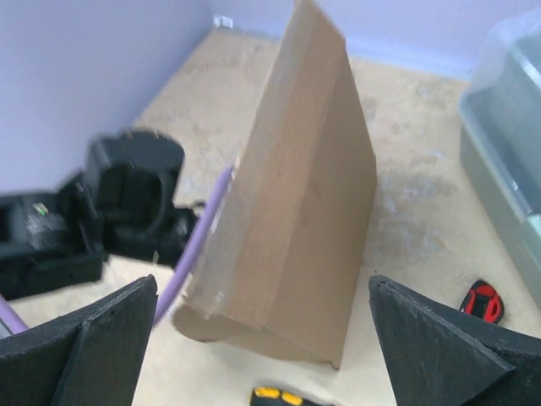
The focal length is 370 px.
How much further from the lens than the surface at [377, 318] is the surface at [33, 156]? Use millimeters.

about 506 millimetres

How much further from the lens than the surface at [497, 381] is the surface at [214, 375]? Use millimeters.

about 401 millimetres

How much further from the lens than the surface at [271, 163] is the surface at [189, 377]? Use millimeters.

about 223 millimetres

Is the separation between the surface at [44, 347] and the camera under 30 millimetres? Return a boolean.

false

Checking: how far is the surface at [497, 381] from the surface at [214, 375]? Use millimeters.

about 458 millimetres

